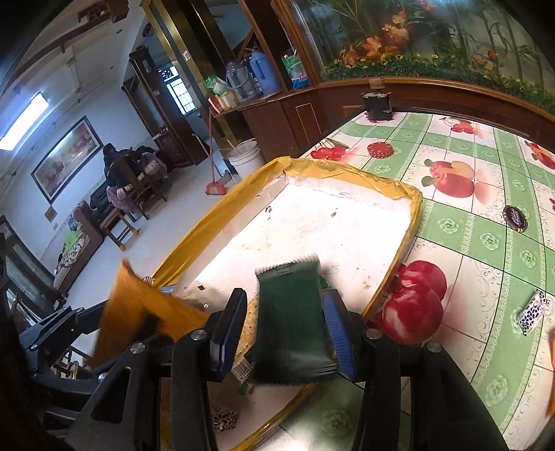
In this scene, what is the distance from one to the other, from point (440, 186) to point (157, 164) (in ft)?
10.845

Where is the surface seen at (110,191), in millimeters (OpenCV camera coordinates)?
(-2503, -689, 2279)

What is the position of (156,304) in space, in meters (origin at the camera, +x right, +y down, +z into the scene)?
(-0.098, 0.051, 0.138)

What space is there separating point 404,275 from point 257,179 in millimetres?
192

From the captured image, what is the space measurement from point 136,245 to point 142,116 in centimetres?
306.1

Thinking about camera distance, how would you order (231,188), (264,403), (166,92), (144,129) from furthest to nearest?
(144,129)
(166,92)
(231,188)
(264,403)

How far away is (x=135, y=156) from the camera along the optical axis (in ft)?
7.356

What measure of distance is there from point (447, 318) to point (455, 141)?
29.5cm

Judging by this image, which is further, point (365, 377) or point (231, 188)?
point (231, 188)

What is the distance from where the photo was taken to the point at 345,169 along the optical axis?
8.10 inches

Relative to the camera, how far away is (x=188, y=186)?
267.9 cm

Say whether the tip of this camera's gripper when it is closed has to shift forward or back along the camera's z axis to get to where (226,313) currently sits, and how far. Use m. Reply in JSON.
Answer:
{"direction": "back", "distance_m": 0.036}

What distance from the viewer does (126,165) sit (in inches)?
83.23

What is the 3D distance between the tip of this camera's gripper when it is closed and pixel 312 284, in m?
0.021

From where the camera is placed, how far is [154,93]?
2284 mm

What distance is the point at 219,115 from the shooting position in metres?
1.573

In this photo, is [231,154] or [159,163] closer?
[231,154]

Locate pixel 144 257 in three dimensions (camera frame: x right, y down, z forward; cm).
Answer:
(-145.9, 19.1, 189.5)

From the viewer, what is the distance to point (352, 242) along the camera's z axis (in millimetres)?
189

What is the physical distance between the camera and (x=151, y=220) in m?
2.466

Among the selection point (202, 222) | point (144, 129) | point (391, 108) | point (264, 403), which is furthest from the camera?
point (144, 129)

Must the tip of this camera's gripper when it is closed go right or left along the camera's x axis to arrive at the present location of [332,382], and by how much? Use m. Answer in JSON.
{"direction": "right", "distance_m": 0.032}

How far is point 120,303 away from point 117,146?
491.5 cm

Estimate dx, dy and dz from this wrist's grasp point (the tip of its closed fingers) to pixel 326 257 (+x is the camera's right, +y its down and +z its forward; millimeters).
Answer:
(38, -19, 60)

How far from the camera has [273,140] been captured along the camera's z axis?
141.4 centimetres

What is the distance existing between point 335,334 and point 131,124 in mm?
5106

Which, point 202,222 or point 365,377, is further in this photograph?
point 202,222
